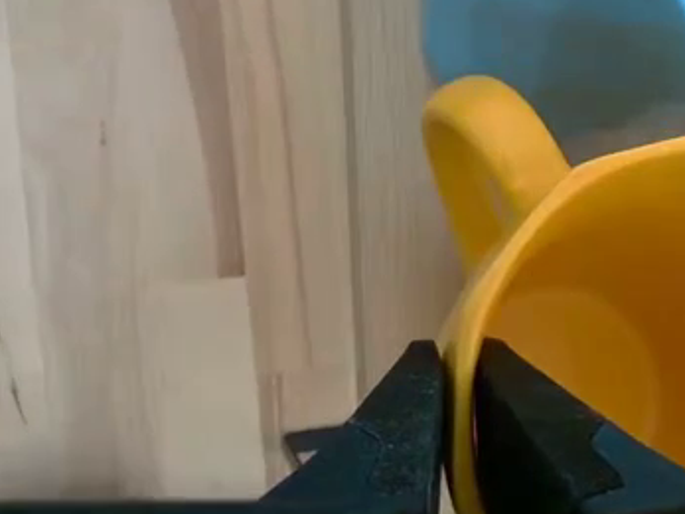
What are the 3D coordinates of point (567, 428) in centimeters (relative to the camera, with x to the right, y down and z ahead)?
(2.6, 2.0, 7.1)

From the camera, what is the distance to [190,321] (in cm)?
31.5

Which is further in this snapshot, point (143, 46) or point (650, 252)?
point (143, 46)

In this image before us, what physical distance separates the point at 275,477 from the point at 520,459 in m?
0.270

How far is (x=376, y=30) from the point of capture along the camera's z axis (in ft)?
1.115

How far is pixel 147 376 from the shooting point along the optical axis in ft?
1.015

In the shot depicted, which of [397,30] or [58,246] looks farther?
[397,30]

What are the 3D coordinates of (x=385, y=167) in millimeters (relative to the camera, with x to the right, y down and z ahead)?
(24, -48, 341)

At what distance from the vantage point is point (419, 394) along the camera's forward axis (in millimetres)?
82

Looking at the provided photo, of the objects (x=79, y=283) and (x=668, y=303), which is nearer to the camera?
(x=668, y=303)

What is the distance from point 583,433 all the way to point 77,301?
0.275 m

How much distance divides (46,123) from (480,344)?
261 millimetres

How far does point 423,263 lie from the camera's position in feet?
1.137

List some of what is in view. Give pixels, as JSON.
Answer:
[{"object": "handle", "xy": [476, 155]}]

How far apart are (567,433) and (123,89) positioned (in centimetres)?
28.6

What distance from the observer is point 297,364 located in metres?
0.328

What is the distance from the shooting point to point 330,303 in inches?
13.12

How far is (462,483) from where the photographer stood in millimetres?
88
